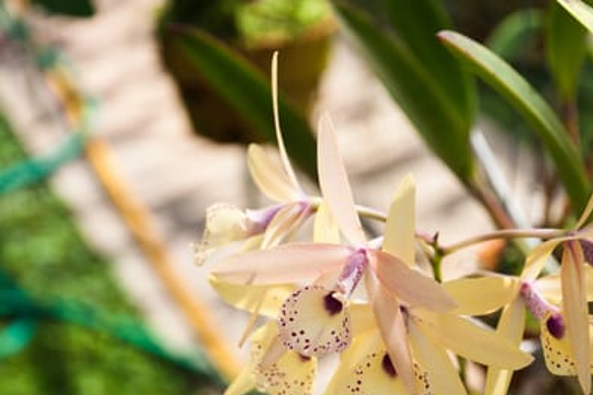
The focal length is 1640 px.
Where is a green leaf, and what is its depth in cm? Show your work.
Location: (527, 110)
Opposite edges: (454, 32), (587, 198)
Apparent size = sqrt((587 - 454)**2 + (198 - 32)**2) = 213 px
True size ~ 11.3 cm
Distance = focal length * true size / apparent size = 1640 * 11.3 / 213 = 87.0 cm
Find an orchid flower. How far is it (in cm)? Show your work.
Location: (261, 217)
Opposite edges: (201, 264), (276, 56)
Apparent size = sqrt((276 - 201)**2 + (264 - 56)**2) = 221 px
True size ~ 11.0 cm
Distance = focal length * true size / apparent size = 1640 * 11.0 / 221 = 81.6 cm
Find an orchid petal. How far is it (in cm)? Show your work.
Location: (575, 311)
Opposite edges: (569, 241), (584, 394)
Apparent size = sqrt((584 - 569)**2 + (394 - 241)**2) = 154 px
True size ~ 6.8 cm
Distance = focal length * true size / apparent size = 1640 * 6.8 / 154 = 72.4 cm
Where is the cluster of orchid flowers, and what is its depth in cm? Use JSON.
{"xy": [412, 302], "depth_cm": 69.7}
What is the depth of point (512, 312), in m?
0.78
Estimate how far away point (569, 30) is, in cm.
102.1
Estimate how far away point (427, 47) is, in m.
1.07
